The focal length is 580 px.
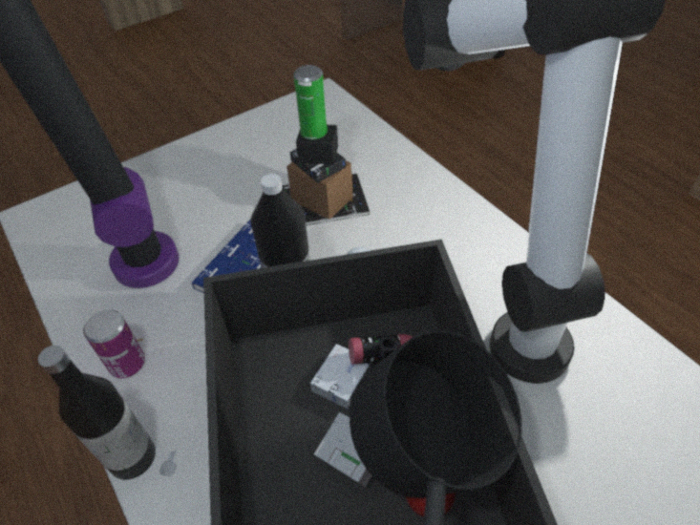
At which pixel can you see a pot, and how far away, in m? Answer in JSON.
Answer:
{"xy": [433, 424], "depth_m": 0.825}

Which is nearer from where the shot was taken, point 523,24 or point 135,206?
point 523,24

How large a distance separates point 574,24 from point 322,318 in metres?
0.634

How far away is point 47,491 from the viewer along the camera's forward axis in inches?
63.19

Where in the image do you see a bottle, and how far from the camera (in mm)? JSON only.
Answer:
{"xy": [99, 417], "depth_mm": 757}

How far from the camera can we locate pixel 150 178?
1367mm

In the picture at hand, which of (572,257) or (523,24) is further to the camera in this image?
(572,257)

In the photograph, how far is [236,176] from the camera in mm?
1363

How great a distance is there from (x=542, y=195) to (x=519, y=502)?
1.336 feet

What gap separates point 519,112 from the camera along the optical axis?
2703 mm

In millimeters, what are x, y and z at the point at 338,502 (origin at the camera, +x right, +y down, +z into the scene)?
(-17, 358, 856)

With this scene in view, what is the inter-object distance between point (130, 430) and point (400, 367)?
0.400m

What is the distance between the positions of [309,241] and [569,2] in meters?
0.720

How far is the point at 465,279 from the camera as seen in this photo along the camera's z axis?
1.134 m

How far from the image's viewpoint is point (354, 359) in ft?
3.098

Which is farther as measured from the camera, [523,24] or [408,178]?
[408,178]

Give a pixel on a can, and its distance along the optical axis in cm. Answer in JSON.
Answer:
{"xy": [310, 101], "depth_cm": 106.9}

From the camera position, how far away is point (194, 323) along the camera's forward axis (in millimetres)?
1086

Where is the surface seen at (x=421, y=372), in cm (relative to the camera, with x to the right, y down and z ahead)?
(10.7, 16.4, 85.8)

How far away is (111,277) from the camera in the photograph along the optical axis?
1.169 metres

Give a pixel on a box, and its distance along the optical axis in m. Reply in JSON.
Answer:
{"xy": [322, 192], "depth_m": 1.193}
